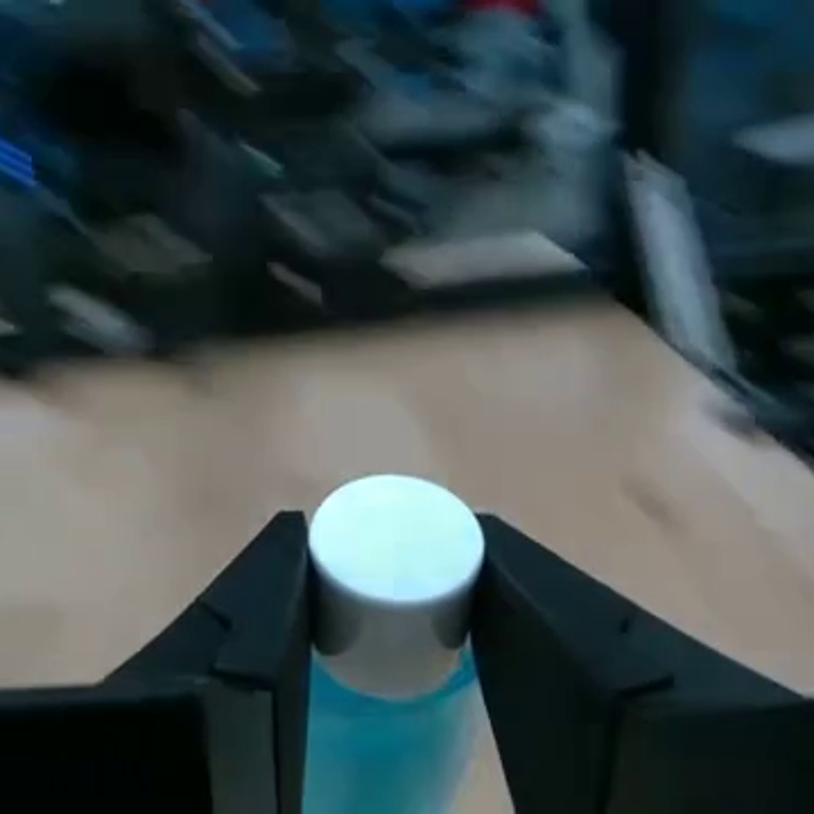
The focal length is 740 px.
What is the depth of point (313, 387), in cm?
51.1
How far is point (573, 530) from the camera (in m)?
0.344
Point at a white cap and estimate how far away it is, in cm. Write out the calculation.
Location: (394, 527)
Endpoints: (396, 475), (396, 697)
Apparent size = 697 - 475 = 222 px
Actual size ≈ 3.0 cm
Depth = focal length * actual size / apparent size = 740 * 3.0 / 222 = 10.0 cm
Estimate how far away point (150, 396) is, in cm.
52.7
